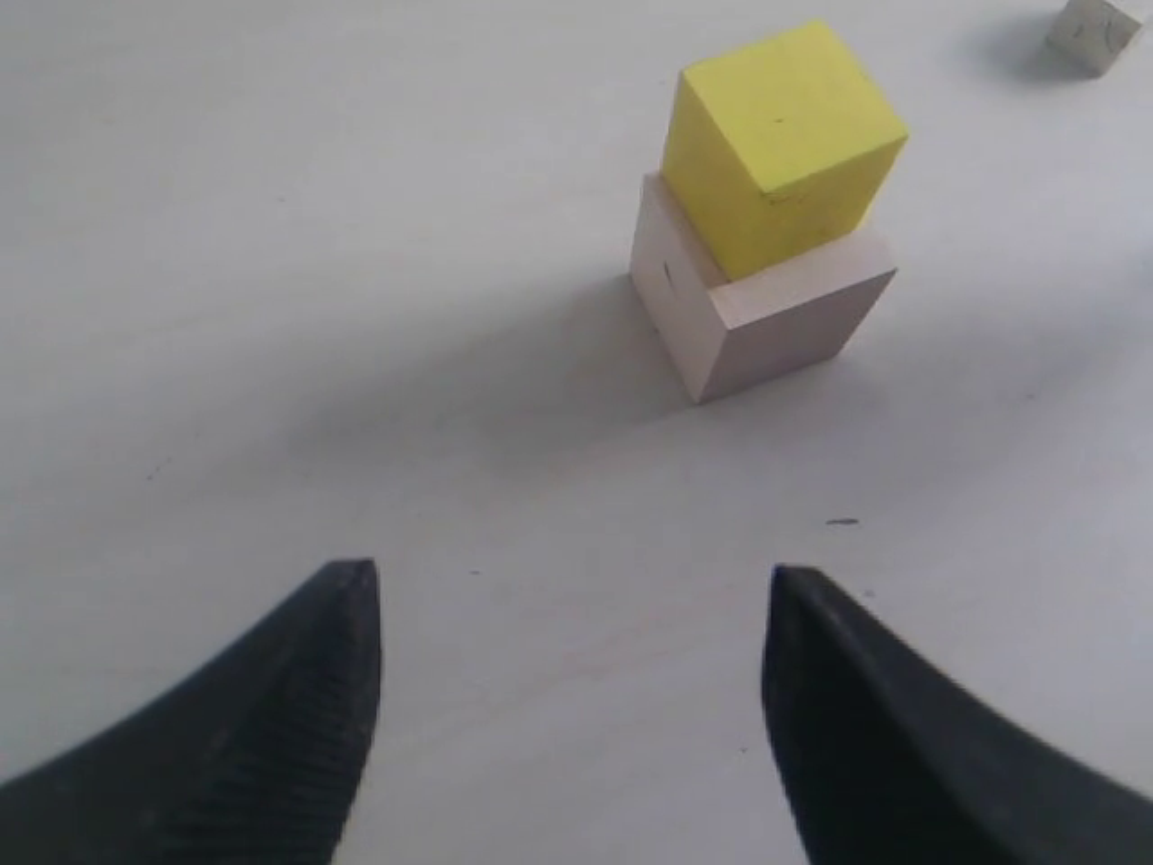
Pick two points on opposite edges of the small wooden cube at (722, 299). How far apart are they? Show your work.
True span ≈ 10.8 cm
Opposite edges: (630, 277), (854, 331)
Span in the image = √((854 - 630)² + (331 - 277)²) = 230 px
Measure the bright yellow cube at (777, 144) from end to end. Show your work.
True span ≈ 8.2 cm
Opposite edges: (681, 205), (874, 83)
Span in the image = √((874 - 681)² + (205 - 83)²) = 228 px
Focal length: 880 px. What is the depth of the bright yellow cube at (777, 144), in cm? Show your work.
Depth = focal length × true span / span in the image = 880 × 8.2 / 228 = 31.6 cm
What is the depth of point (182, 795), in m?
0.066
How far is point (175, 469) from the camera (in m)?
0.394
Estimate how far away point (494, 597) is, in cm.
37.6
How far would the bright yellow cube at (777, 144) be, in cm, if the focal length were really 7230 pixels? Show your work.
Depth = focal length × true span / span in the image = 7230 × 8.2 / 228 = 260.0 cm
